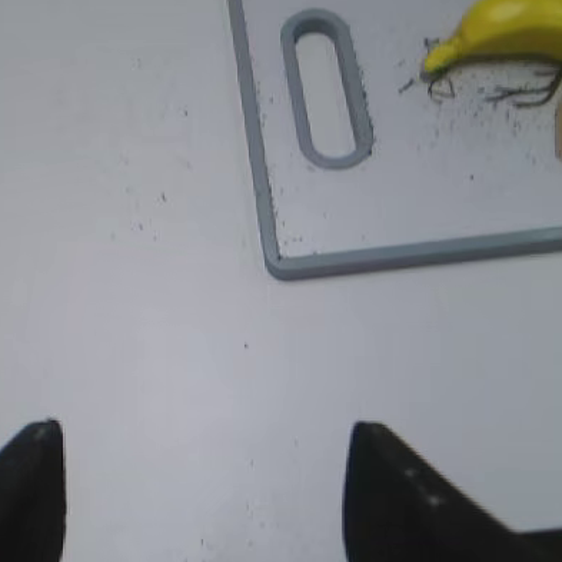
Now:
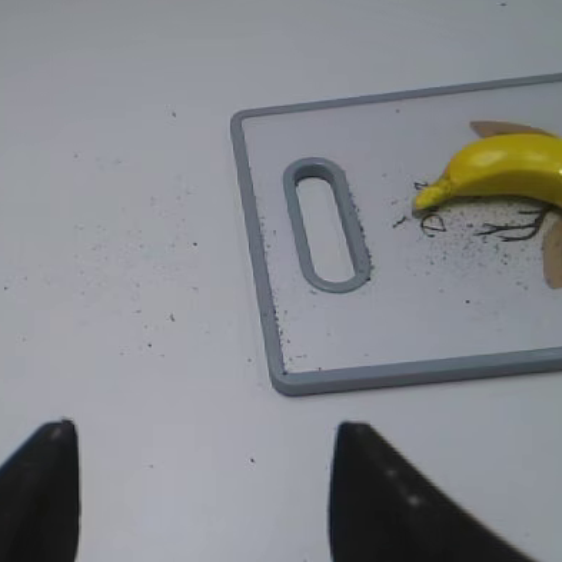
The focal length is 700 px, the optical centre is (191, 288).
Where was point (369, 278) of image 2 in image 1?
[370, 151]
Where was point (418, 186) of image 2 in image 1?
[428, 43]
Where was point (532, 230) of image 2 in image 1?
[547, 95]
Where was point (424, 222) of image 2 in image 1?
[432, 86]
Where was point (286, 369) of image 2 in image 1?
[281, 253]
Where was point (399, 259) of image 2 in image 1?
[403, 130]
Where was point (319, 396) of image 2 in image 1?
[314, 280]
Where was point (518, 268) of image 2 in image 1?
[528, 138]
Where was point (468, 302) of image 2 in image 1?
[473, 177]
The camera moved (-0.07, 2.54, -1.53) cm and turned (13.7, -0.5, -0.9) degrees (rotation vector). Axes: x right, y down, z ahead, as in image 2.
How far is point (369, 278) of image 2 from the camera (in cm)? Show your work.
Same point in image 1: (370, 151)
Lens distortion: small
Corrected for the turn = (370, 151) rotated by (-13.7, 0.5, 0.9) degrees = (374, 323)
Shift in y = 323 − 278 = 45 px
Pixels from centre = 323 − 288 = 35 px
Depth = (focal length × move down − pixels from centre × move ahead) ÷ shift = (700 × 2.54 − 35 × (-1.53)) ÷ 45 = (1778 − (-53.55)) ÷ 45 = 1831.55 ÷ 45 = 40.7 cm
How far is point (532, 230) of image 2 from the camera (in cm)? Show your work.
Same point in image 1: (547, 95)
Lens distortion: small
Corrected for the turn = (547, 95) rotated by (-13.7, 0.5, 0.9) degrees = (544, 272)
Shift in y = 272 − 230 = 42 px
Pixels from centre = 272 − 288 = -16 px
Depth = (focal length × move down − pixels from centre × move ahead) ÷ shift = (700 × 2.54 − (-16) × (-1.53)) ÷ 42 = (1778 − 24.48) ÷ 42 = 1753.52 ÷ 42 = 41.8 cm
